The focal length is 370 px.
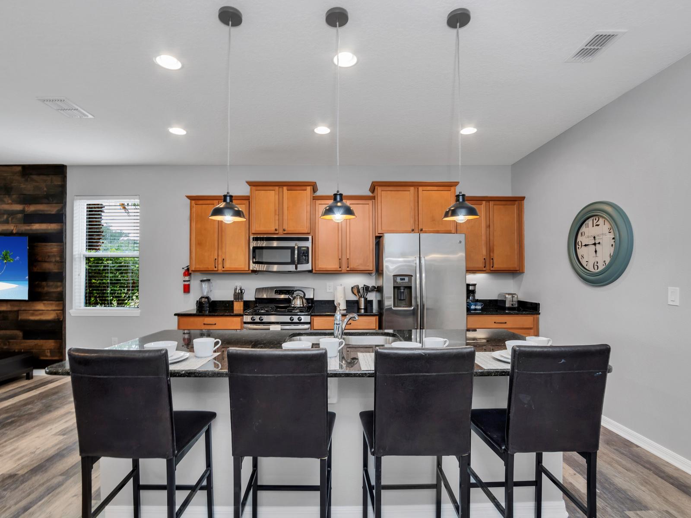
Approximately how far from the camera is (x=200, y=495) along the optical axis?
193 centimetres

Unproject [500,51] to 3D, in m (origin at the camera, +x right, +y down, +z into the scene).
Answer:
(0.98, -1.31, 2.31)

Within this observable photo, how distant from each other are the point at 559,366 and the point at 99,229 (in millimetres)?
5445

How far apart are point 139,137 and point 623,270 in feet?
15.3

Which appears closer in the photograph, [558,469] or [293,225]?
[558,469]

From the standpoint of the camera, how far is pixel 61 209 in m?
4.76

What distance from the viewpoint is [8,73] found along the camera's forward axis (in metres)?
2.54

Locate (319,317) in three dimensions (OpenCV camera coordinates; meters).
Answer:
(-0.30, 0.67, 4.21)

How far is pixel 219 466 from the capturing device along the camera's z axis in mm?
1923

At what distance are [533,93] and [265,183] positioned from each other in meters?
2.88

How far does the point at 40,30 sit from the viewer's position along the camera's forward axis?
210 centimetres

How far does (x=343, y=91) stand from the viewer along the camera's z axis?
9.29 ft

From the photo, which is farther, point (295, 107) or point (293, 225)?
point (293, 225)

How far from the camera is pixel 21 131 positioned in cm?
359

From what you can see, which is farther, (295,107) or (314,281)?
(314,281)

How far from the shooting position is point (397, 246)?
4004 millimetres

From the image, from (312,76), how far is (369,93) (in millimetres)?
491

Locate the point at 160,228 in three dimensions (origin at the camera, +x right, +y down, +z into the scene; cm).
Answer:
(-243, -40, 480)

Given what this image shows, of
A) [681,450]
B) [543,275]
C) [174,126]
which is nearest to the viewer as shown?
[681,450]

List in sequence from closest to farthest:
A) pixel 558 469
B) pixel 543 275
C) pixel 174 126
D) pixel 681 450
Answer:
1. pixel 558 469
2. pixel 681 450
3. pixel 174 126
4. pixel 543 275

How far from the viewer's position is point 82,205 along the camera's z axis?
4.84 metres

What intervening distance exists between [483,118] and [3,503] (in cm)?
435

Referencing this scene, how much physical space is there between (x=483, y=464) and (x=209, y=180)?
438cm
